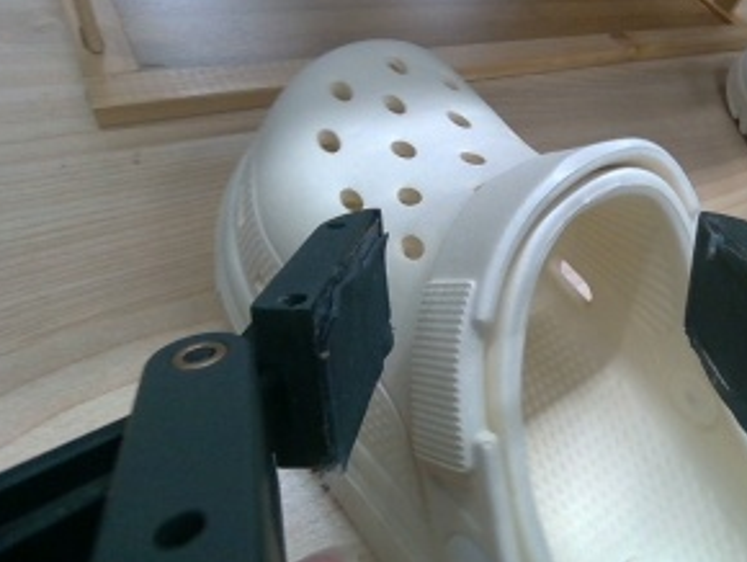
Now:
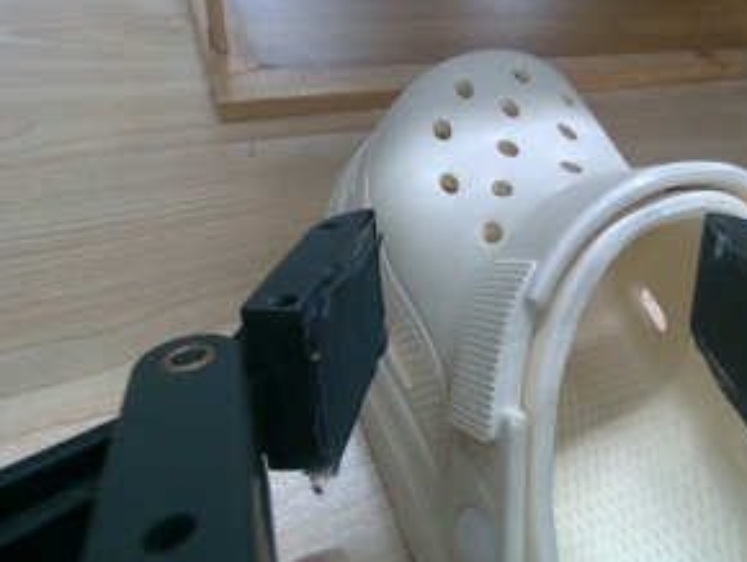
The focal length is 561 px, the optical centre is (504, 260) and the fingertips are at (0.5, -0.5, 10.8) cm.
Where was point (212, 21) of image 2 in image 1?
[82, 18]
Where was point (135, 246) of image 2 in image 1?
out of view
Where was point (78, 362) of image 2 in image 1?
out of view
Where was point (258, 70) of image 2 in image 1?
[141, 70]
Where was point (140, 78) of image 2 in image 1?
[0, 83]
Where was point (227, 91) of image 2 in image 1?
[105, 94]
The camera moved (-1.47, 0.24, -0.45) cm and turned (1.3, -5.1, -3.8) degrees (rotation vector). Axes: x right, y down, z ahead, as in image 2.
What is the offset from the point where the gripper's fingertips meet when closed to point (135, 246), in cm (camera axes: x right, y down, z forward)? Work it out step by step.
Match in image 1: out of view, so can't triangulate
Estimated depth ≈ 19.2 cm
Right of the camera ≈ -12.8 cm
Down from the camera ≈ -0.5 cm
From the fingertips = (right, down, depth) − fingertips = (-12.8, -0.5, 19.2) − (0.5, -0.5, 10.8) = (-13.3, 0.0, 8.4) cm
Between the fingers? no
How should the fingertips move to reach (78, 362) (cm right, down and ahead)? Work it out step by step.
Match in image 1: out of view, so can't triangulate
Estimated depth ≈ 16.5 cm
Right of the camera ≈ -12.7 cm
Down from the camera ≈ 3.0 cm
From the fingertips = (right, down, depth) − fingertips = (-12.7, 3.0, 16.5) − (0.5, -0.5, 10.8) = (-13.2, 3.5, 5.7) cm
Between the fingers? no
